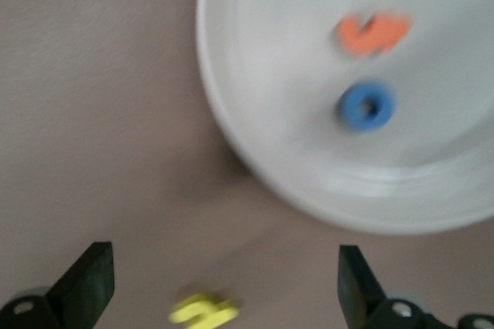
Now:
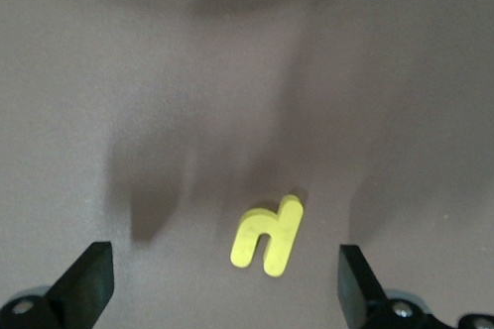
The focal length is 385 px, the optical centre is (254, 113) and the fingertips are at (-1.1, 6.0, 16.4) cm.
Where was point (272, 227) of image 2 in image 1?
[211, 313]
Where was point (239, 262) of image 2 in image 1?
[174, 319]
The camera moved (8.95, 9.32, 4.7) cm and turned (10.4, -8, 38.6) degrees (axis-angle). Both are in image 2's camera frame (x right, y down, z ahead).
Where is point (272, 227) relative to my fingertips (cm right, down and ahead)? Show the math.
Match in image 1: (211, 313)
Lens distortion: small
Without the rotation = (211, 313) rotated by (-10.4, 8, -38.6) degrees = (437, 373)
Shift in x = 437 − 272 = 165 px
Pixels from centre = 437 − 254 = 183 px
Depth = (focal length × move right − pixels from centre × move ahead) ÷ shift = (385 × 8.95 − 183 × 4.7) ÷ 165 = (3445.75 − 860.1) ÷ 165 = 2585.65 ÷ 165 = 15.7 cm
Right of the camera = (x − centre x) × depth ÷ focal length = (272 − 254) × 15.7 ÷ 385 = 0.7 cm
Down from the camera = (y − centre y) × depth ÷ focal length = (227 − 113) × 15.7 ÷ 385 = 4.6 cm
Offset = (right, down, depth) − fingertips = (0.7, 4.6, 15.7) − (-1.1, 6.0, 16.4) = (1.8, -1.4, -0.7) cm
Would closing now pinch that exact spot? maybe
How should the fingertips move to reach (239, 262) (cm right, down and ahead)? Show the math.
Match in image 1: (174, 319)
Lens distortion: small
Without the rotation = (174, 319) rotated by (-10.4, 8, -38.6) degrees = (408, 404)
Shift in x = 408 − 239 = 169 px
Pixels from centre = 408 − 254 = 154 px
Depth = (focal length × move right − pixels from centre × move ahead) ÷ shift = (385 × 8.95 − 154 × 4.7) ÷ 169 = (3445.75 − 723.8) ÷ 169 = 2721.95 ÷ 169 = 16.1 cm
Right of the camera = (x − centre x) × depth ÷ focal length = (239 − 254) × 16.1 ÷ 385 = -0.6 cm
Down from the camera = (y − centre y) × depth ÷ focal length = (262 − 113) × 16.1 ÷ 385 = 6.2 cm
Offset = (right, down, depth) − fingertips = (-0.6, 6.2, 16.1) − (-1.1, 6.0, 16.4) = (0.5, 0.2, -0.3) cm
Would closing now pinch that exact spot? yes
